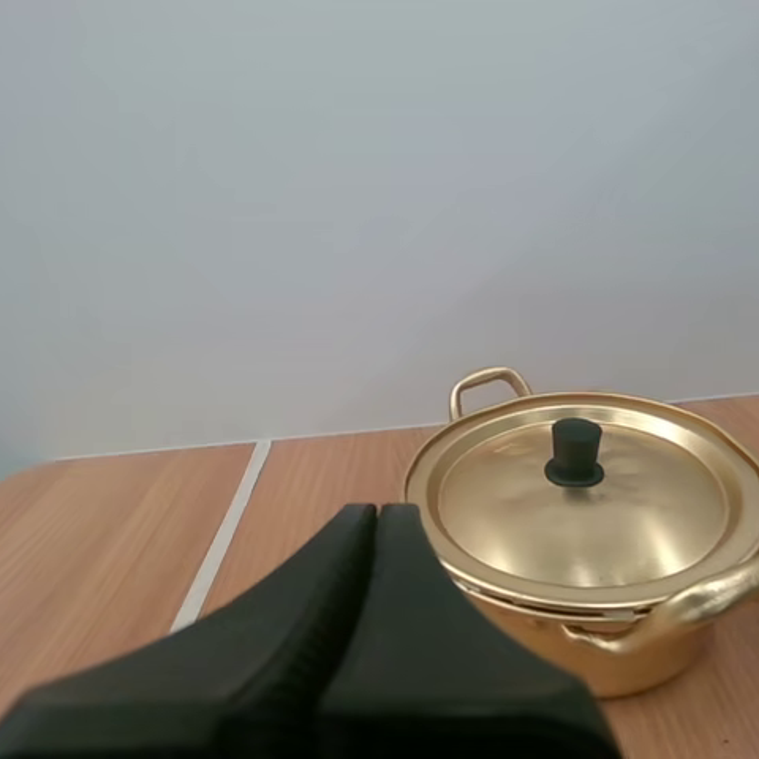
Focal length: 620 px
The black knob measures 20 mm across.
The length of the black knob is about 31 mm.
